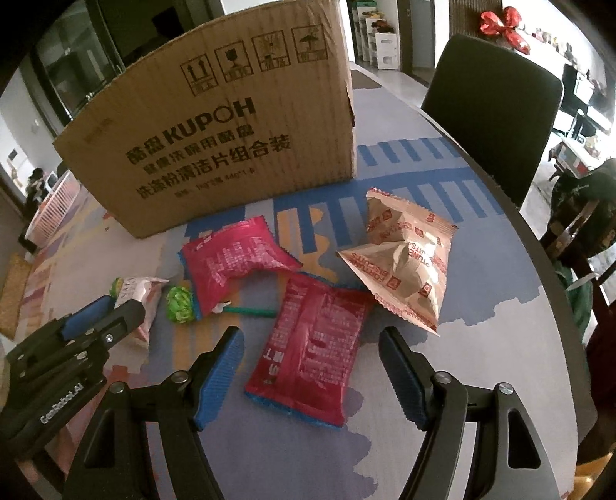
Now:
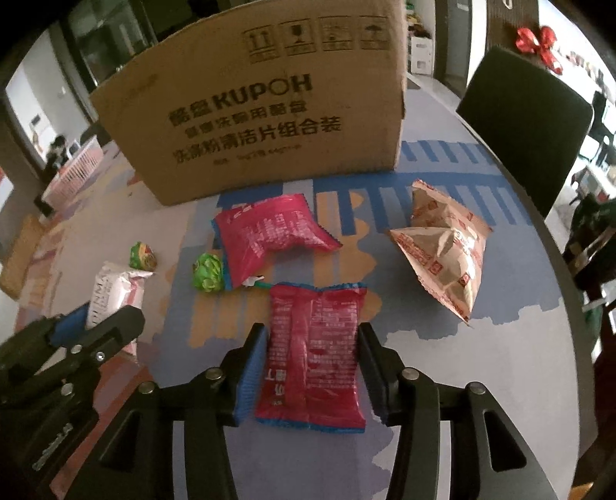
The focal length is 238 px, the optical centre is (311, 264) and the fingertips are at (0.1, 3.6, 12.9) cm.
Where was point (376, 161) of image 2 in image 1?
[332, 172]
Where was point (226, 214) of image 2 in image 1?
[190, 246]
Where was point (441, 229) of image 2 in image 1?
[394, 244]
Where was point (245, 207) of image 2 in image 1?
[206, 238]
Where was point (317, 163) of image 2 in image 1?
[274, 183]
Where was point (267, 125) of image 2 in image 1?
[219, 153]
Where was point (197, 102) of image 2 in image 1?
[150, 139]
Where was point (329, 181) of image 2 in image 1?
[289, 199]
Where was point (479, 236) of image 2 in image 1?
[441, 238]
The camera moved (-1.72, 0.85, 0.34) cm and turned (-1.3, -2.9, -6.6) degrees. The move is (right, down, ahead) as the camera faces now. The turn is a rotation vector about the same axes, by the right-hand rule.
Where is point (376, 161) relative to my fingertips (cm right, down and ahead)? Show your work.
In image 1: (332, 172)
Lens distortion: too large to triangulate
Depth ≈ 17.3 cm
Right of the camera ≈ 5.2 cm
Down from the camera ≈ -8.3 cm
From the fingertips = (right, down, depth) - fingertips = (5.2, -8.3, 17.3) - (0.1, 3.6, 12.9) = (5.1, -11.9, 4.4) cm
Between the fingers? no
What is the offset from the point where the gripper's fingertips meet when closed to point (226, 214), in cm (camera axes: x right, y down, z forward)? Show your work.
In image 1: (190, 246)
Lens distortion: too large to triangulate
Depth ≈ 15.0 cm
Right of the camera ≈ -5.7 cm
Down from the camera ≈ -3.4 cm
From the fingertips = (right, down, depth) - fingertips = (-5.7, -3.4, 15.0) - (0.1, 3.6, 12.9) = (-5.8, -7.0, 2.1) cm
Between the fingers? no
